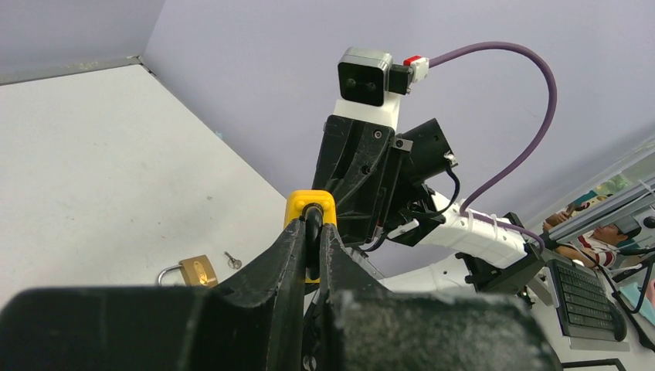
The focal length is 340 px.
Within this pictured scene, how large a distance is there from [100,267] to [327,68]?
0.596m

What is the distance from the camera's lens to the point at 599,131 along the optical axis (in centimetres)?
69.4

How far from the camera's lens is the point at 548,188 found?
774 mm

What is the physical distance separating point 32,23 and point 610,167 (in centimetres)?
117.8

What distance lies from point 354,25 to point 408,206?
504 mm

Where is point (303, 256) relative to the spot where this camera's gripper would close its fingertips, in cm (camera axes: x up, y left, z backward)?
(-0.6, 0.3, 3.2)

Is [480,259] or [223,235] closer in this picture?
[480,259]

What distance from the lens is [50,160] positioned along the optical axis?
1.838 feet

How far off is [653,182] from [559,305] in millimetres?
285

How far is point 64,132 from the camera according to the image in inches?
23.86

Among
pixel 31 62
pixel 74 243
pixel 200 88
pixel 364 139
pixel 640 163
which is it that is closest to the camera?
pixel 364 139

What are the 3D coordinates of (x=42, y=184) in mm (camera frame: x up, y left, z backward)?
(9, 454, -530)

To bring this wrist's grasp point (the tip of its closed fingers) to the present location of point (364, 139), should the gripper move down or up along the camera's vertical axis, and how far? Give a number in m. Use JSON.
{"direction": "up", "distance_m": 0.058}

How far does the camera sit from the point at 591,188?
74.4 centimetres

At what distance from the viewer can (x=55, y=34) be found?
0.643 metres

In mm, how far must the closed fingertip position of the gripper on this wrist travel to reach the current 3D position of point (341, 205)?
110

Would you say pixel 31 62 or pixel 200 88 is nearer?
pixel 31 62

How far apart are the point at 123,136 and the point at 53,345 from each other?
0.774 metres

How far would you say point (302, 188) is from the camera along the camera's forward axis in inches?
36.86

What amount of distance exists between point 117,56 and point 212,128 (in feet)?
0.919

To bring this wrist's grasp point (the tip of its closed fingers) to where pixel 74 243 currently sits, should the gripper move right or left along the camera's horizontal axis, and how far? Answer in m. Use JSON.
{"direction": "left", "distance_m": 0.381}

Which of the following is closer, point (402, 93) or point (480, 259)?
point (402, 93)

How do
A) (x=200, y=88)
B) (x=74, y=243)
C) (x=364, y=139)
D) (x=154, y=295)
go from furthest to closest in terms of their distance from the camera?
(x=200, y=88) > (x=74, y=243) > (x=364, y=139) > (x=154, y=295)

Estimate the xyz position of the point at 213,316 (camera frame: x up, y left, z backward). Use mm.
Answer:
(-15, 13, -39)

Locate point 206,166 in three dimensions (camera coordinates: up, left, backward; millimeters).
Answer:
(54, 279, -782)

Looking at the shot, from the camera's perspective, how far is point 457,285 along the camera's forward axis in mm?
545

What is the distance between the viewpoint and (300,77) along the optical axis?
803mm
